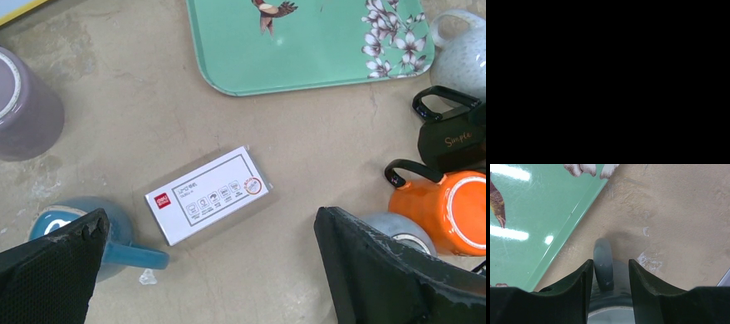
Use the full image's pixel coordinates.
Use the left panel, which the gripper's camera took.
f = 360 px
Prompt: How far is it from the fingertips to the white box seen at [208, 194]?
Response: I'd put it at 20.4cm.

